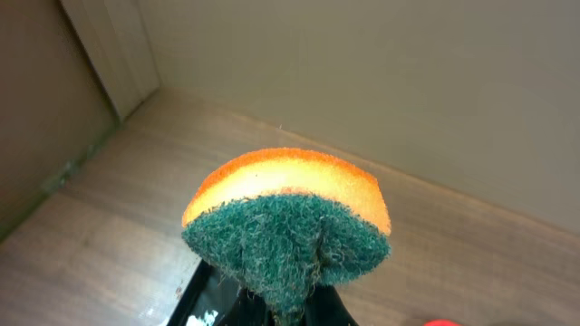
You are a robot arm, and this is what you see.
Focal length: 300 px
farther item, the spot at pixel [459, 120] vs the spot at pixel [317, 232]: the spot at pixel [459, 120]
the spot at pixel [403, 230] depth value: 477 millimeters
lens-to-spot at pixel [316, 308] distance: 60 millimeters
